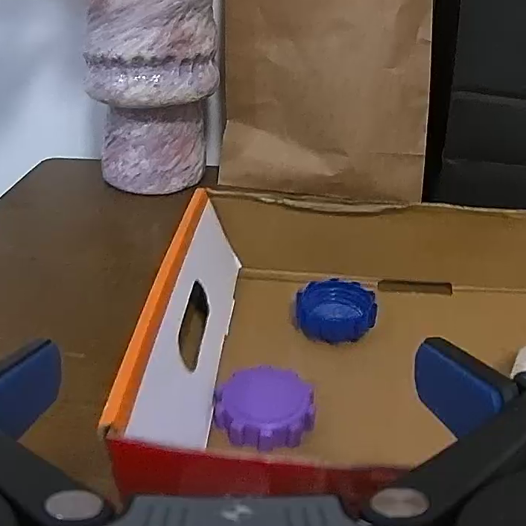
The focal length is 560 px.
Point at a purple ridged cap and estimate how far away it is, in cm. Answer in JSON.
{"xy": [263, 407], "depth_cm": 26.6}
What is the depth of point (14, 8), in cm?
59.2
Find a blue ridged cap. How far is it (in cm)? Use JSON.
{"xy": [336, 311], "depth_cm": 34.3}
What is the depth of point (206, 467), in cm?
18.4
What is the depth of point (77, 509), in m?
0.06
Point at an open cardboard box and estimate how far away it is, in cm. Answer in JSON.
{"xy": [399, 223], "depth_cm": 38.1}
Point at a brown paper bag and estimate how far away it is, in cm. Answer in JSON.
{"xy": [328, 59], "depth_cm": 50.7}
